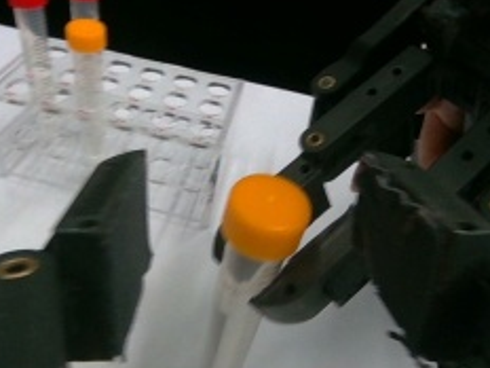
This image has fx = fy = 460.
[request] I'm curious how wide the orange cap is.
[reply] 0.8 inches.
